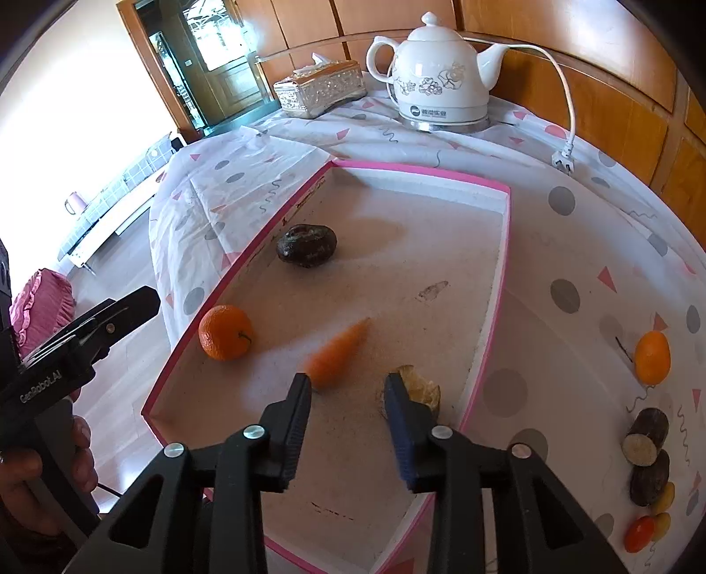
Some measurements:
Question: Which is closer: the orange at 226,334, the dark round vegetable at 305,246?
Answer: the orange

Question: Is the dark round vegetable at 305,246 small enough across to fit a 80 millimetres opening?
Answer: yes

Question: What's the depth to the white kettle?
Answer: 271 millimetres

